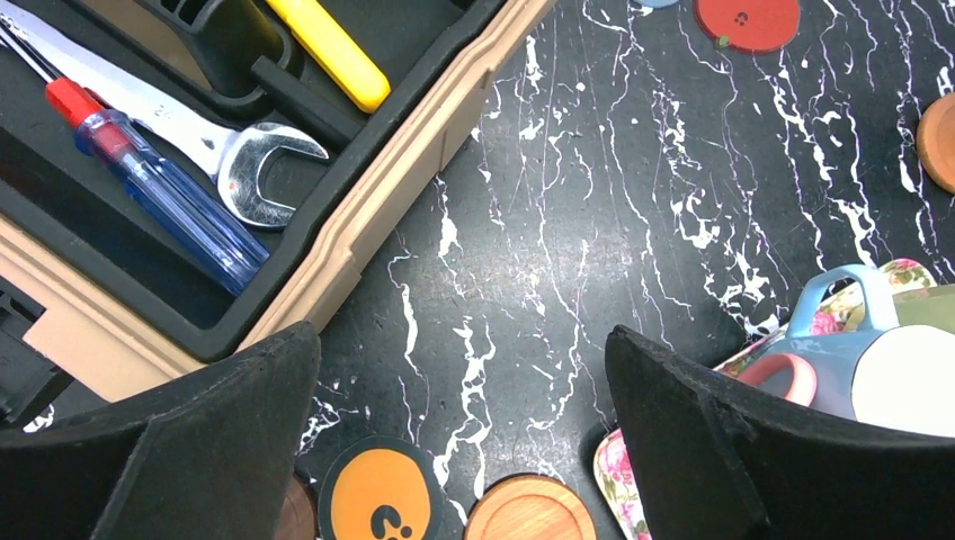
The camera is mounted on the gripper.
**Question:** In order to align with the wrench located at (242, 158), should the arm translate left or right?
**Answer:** left

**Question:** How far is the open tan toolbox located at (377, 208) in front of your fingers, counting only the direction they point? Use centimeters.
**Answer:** 4.9cm

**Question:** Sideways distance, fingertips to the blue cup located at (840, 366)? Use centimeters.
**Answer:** right: 19.8cm

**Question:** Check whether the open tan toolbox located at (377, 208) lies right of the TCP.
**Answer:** no

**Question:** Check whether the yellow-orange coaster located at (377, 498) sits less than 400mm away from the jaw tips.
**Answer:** yes

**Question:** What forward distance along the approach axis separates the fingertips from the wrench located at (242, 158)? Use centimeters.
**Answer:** 8.9cm

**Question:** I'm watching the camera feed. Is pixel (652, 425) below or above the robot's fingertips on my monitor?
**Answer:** below

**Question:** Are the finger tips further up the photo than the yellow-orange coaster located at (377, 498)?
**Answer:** yes

